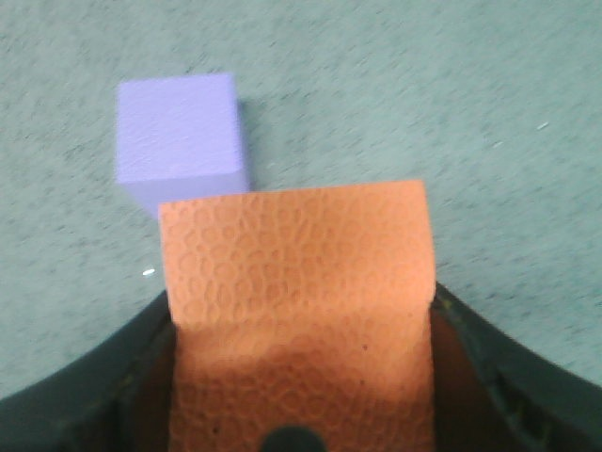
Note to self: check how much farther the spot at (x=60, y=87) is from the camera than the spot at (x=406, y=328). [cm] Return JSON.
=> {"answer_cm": 21.5}
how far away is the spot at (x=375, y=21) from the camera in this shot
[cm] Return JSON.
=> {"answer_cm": 33.5}
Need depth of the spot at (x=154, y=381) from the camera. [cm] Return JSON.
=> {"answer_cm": 8.3}
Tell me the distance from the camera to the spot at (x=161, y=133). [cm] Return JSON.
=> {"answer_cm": 23.4}
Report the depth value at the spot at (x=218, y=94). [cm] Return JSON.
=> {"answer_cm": 24.3}
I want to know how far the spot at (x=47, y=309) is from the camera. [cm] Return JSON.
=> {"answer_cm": 26.2}
